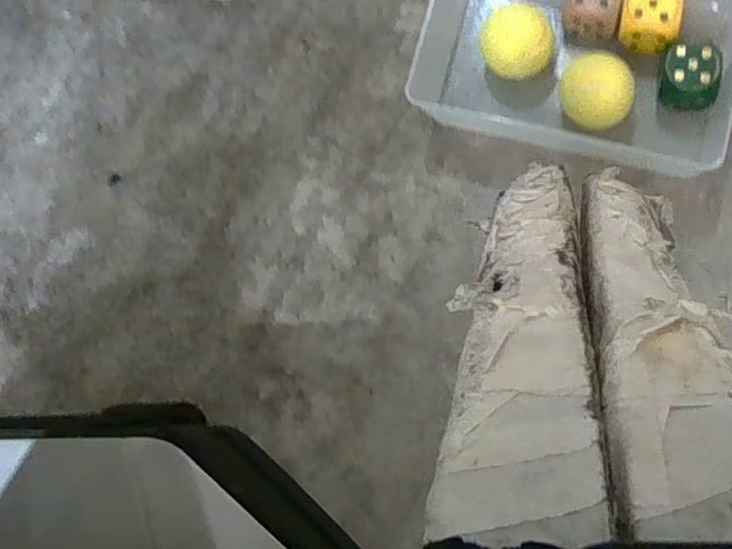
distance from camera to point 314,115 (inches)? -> 27.6in
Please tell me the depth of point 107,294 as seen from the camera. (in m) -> 0.732m
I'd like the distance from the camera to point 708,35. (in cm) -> 58.9cm
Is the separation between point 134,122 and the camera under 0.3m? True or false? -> False
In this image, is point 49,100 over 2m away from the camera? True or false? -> False
